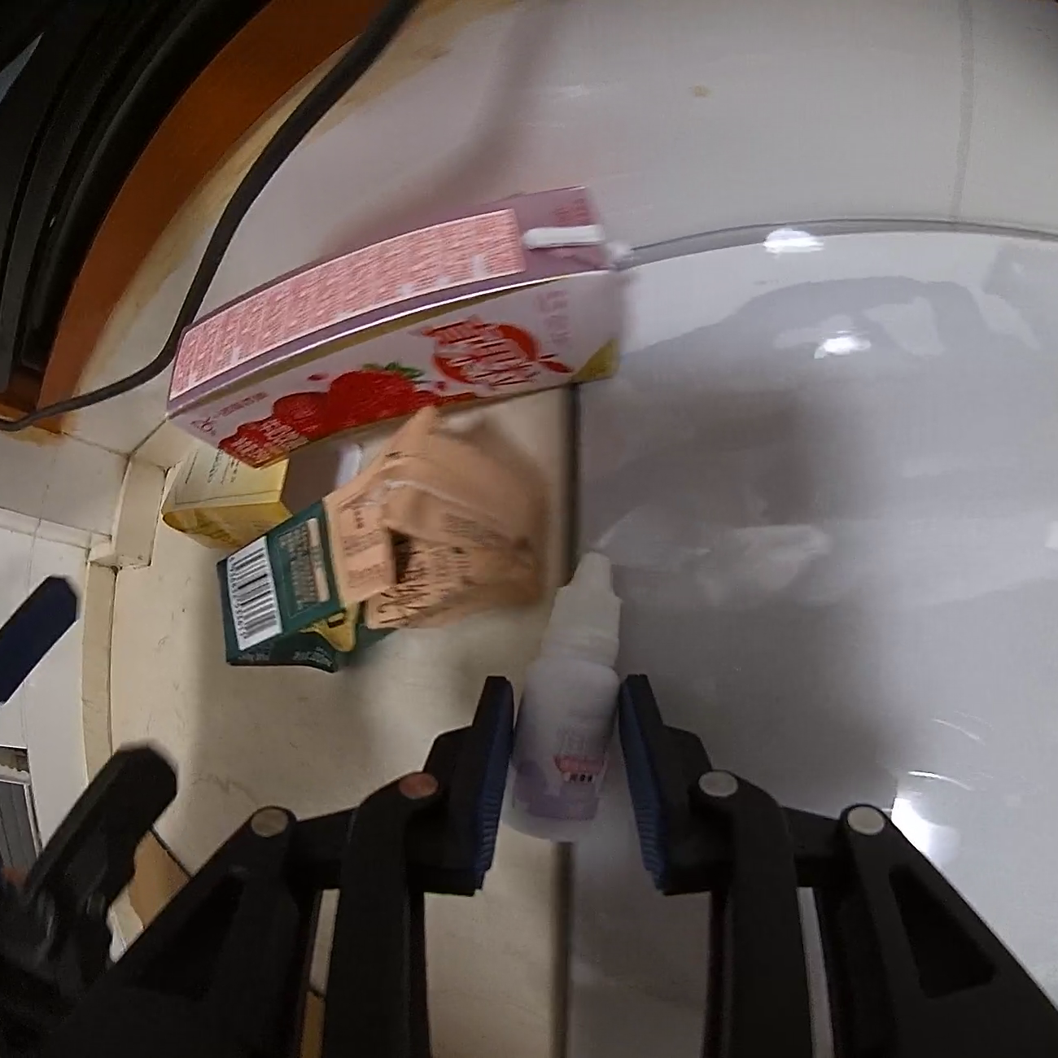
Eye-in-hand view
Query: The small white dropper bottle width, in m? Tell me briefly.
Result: 0.022 m or so.
